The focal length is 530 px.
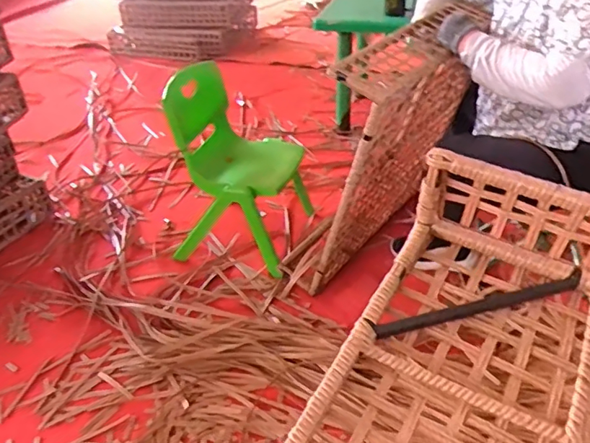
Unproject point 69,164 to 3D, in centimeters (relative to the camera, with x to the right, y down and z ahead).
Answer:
(-71.2, -18.1, 166.8)

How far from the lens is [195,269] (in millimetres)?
1432

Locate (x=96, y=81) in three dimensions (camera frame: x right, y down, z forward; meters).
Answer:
(-0.821, -0.580, 2.182)

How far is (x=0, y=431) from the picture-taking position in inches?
42.84

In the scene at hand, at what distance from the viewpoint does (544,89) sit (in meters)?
1.055

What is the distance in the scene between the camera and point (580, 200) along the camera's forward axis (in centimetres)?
56.4

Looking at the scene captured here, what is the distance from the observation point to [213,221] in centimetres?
142.4

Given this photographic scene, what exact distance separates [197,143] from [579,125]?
3.071 feet

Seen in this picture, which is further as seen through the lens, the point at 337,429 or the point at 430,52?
the point at 430,52

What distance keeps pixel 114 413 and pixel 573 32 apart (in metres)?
1.197

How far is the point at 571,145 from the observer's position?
1.173 meters

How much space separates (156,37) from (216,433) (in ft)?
6.592

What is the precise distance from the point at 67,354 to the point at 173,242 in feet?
1.412

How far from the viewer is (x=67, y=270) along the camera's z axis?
1.413m

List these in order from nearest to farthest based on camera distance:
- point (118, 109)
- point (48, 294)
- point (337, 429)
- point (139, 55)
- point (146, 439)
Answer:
point (337, 429), point (146, 439), point (48, 294), point (118, 109), point (139, 55)

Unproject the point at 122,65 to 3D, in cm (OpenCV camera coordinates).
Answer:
(-76.4, -69.3, 234.4)

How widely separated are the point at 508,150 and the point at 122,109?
1.459 m

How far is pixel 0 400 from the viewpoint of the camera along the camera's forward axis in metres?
1.118

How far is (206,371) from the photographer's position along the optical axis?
1170 mm

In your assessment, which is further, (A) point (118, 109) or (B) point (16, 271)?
(A) point (118, 109)

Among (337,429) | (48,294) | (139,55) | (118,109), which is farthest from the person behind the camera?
(139,55)

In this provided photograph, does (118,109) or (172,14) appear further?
(172,14)

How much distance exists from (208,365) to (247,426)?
0.541ft
